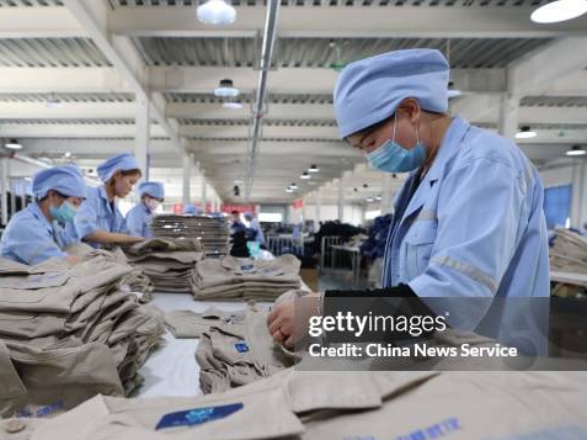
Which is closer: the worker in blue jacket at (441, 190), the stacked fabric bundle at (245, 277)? the worker in blue jacket
